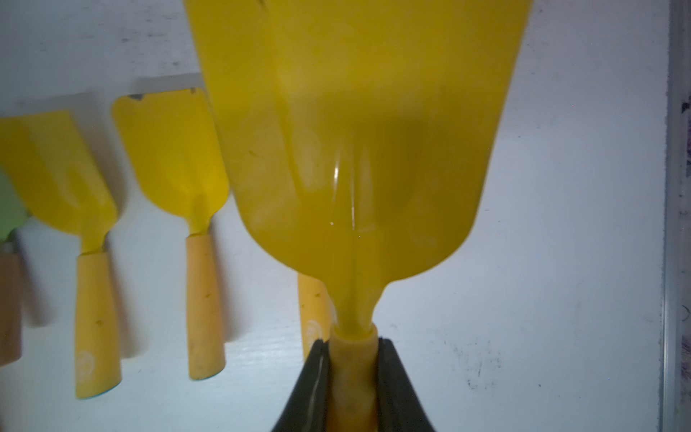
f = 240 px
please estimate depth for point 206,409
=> 22.4 cm
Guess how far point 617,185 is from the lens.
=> 20.9 cm
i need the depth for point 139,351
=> 21.6 cm
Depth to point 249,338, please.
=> 21.6 cm
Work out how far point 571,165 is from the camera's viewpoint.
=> 20.7 cm
